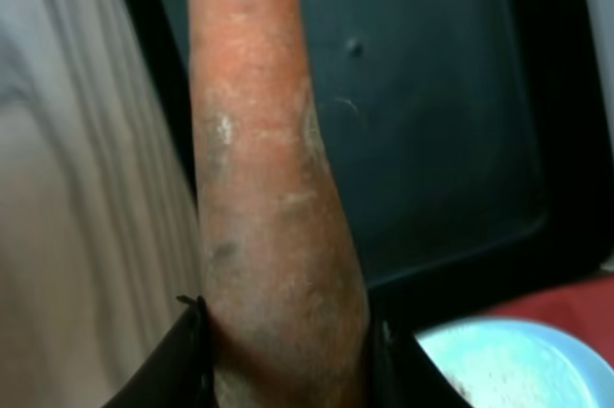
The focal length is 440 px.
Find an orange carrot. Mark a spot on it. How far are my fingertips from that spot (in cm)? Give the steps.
Where the fingertips would meet: pixel (290, 328), depth ~ 9.5 cm
Orange carrot: pixel (266, 131), depth ~ 9.2 cm
Forward = object depth - fingertip depth = 9.2 - 9.5 = -0.3 cm
Right of the fingertips ~ -0.5 cm
Down from the fingertips ~ -4.2 cm
Straight-line distance = sqrt(forward**2 + right**2 + down**2) = sqrt((-0.3)**2 + (-0.5)**2 + (-4.2)**2) = 4.2 cm
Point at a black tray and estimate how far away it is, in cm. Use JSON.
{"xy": [430, 104], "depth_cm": 22.9}
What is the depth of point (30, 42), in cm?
20.7
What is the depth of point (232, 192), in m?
0.090
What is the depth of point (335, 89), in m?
0.224
